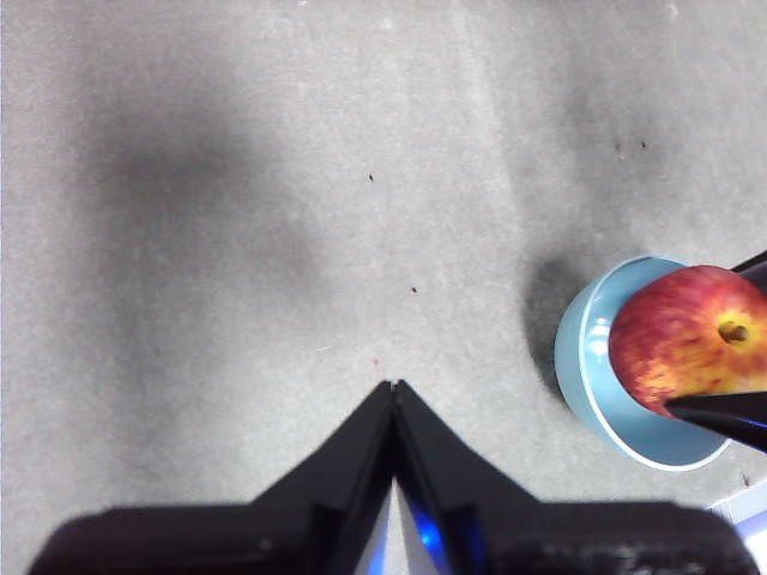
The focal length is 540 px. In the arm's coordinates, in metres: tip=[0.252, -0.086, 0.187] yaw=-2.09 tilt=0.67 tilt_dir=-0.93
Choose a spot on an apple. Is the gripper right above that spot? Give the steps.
Apple: at (688, 336)
Going straight down, the gripper lands at: (293, 423)
Offset right in the picture ≈ 0.178 m
Offset up in the picture ≈ 0.041 m
Picture right, in the arm's axes = (cos(yaw), sin(yaw)) = (cos(-2.09), sin(-2.09)) = (-0.496, -0.868)
Picture up, in the arm's axes = (-sin(yaw), cos(yaw)) = (0.868, -0.496)
Move = offset right × picture right + offset up × picture up = 0.178 × (-0.496, -0.868) + 0.041 × (0.868, -0.496) = (-0.053, -0.175) m
Goal = tip + move = (0.252, -0.086) + (-0.053, -0.175) = (0.199, -0.261) m
Length of the move = √((-0.053)² + (-0.175)²) = 0.183 m
Lined up (within 0.02 m)? 0.183 ≥ 0.02, so no
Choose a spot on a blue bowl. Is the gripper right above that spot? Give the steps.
Blue bowl: at (662, 442)
Going straight down, the gripper lands at: (293, 423)
Offset right in the picture ≈ 0.208 m
Offset up in the picture ≈ -0.011 m
Picture right, in the arm's axes = (cos(yaw), sin(yaw)) = (cos(-2.09), sin(-2.09)) = (-0.496, -0.868)
Picture up, in the arm's axes = (-sin(yaw), cos(yaw)) = (0.868, -0.496)
Move = offset right × picture right + offset up × picture up = 0.208 × (-0.496, -0.868) + (-0.011) × (0.868, -0.496) = (-0.113, -0.175) m
Goal = tip + move = (0.252, -0.086) + (-0.113, -0.175) = (0.139, -0.261) m
Length of the move = √((-0.113)² + (-0.175)²) = 0.208 m
Lined up (within 0.02 m)? 0.208 ≥ 0.02, so no
